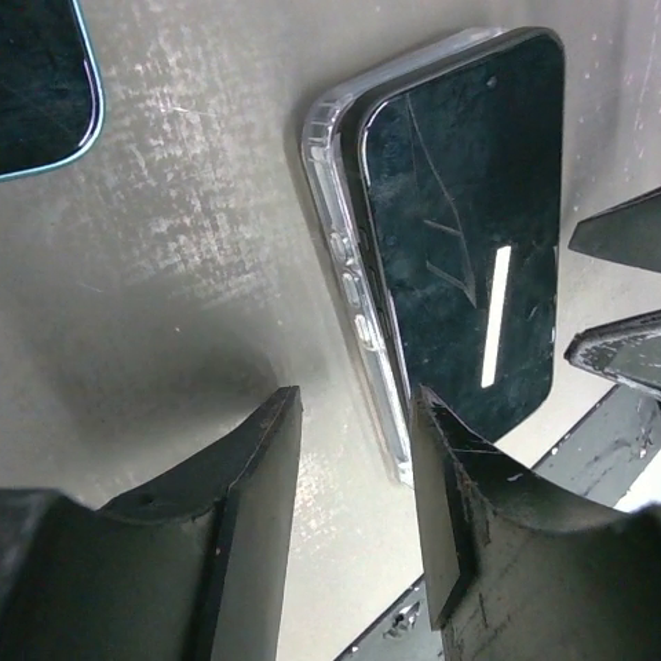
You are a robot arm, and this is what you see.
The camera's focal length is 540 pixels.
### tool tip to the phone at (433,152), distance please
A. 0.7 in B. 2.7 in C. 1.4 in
B. 2.7 in

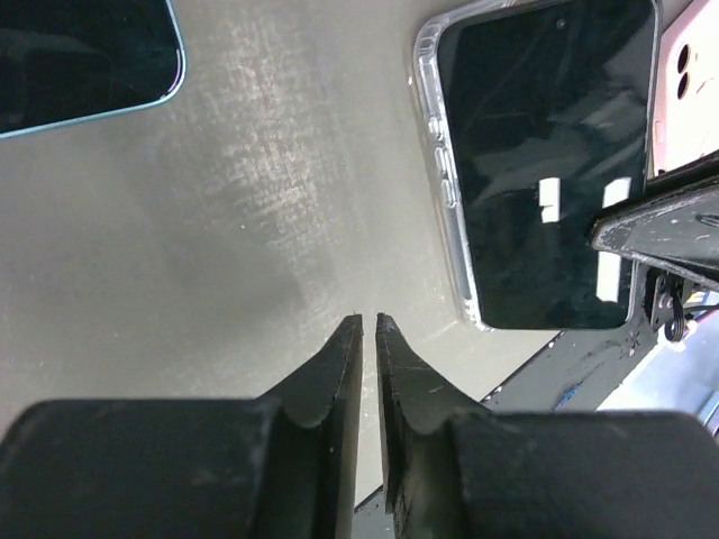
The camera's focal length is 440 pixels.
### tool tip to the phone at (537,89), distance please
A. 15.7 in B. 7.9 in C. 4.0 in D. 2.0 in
C. 4.0 in

